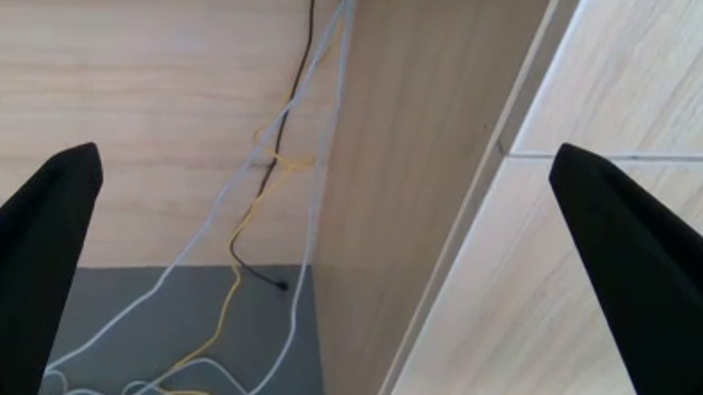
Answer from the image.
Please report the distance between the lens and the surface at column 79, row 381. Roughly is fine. 1036 mm.
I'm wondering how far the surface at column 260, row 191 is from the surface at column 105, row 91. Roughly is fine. 335 mm.
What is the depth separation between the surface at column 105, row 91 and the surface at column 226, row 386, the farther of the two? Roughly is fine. 193 mm.
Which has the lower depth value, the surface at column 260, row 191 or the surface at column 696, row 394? The surface at column 696, row 394.
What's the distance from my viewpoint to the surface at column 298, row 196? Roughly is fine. 1101 mm.
